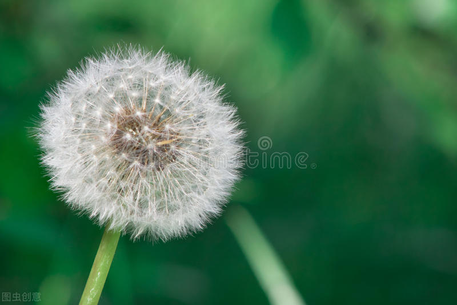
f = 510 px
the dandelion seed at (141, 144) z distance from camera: 11.2 centimetres
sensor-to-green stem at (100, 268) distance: 10.4 centimetres
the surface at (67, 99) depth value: 11.8 centimetres
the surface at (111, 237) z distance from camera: 10.7 centimetres
